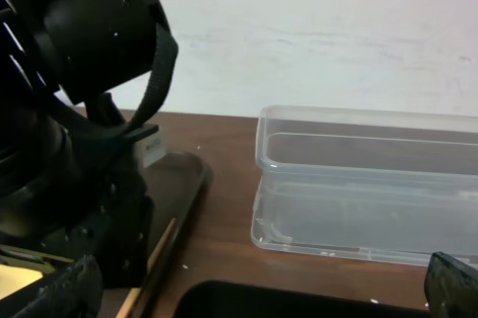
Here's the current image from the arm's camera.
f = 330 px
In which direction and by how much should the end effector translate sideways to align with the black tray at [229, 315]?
Left by 0.021 meters.
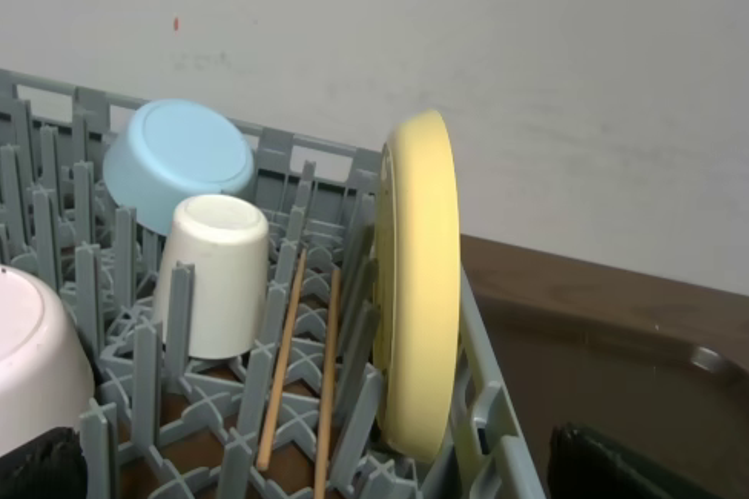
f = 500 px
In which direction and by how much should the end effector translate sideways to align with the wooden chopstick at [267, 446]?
Left by 0.022 meters.
